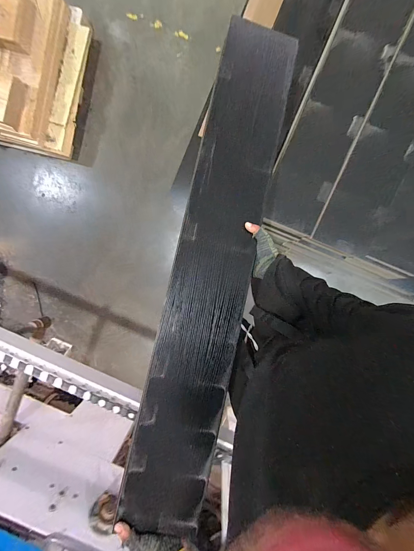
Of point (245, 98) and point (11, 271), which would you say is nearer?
point (245, 98)

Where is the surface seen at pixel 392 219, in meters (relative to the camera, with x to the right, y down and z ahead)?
(0.635, -0.191, 0.810)

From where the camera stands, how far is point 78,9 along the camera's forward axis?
129.1 centimetres

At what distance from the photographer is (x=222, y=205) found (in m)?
0.606

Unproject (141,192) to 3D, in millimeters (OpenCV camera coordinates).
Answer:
(-409, -523, 1483)

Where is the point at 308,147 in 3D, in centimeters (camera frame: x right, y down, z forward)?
(31.6, -39.6, 73.5)

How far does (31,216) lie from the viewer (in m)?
1.537

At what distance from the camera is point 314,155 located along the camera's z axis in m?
0.739

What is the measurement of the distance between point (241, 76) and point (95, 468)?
5.091ft

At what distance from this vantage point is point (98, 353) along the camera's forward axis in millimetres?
1628

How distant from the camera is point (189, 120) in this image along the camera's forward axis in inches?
53.78

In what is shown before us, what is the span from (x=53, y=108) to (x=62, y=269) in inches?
36.34

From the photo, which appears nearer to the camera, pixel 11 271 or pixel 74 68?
pixel 74 68

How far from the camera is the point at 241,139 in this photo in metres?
0.618

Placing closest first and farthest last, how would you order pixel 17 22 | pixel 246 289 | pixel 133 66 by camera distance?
pixel 246 289, pixel 17 22, pixel 133 66

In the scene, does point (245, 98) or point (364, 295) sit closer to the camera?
point (245, 98)

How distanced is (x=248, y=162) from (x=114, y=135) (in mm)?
1199

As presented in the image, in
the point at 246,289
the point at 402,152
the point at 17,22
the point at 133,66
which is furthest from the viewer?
the point at 133,66

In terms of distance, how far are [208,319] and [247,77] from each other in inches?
25.29

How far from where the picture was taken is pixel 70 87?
1325mm

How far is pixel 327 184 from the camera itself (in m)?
0.765

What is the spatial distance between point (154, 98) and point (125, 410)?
64.75 inches

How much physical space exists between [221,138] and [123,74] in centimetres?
131.7
